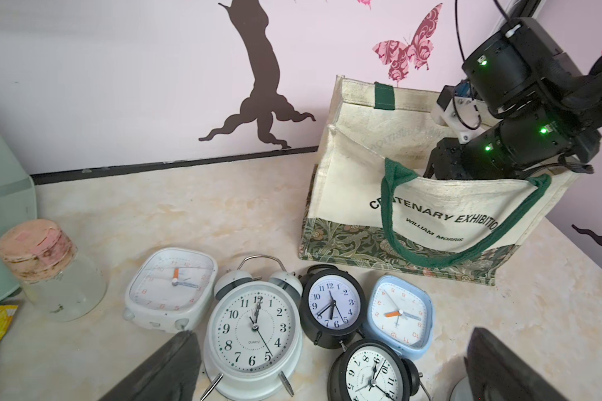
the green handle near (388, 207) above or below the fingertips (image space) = above
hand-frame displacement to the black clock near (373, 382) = right: 50 mm, down: 234 mm and forward: 124 mm
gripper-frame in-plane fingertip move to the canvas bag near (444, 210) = right: 134 mm and down: 78 mm
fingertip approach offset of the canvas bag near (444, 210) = 215 mm
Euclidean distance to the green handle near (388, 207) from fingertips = 231 mm
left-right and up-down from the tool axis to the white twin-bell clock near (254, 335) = left: 84 mm and down: 195 mm
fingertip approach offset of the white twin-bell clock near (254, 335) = 151 mm
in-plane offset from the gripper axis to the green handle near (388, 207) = right: 68 mm and down: 71 mm
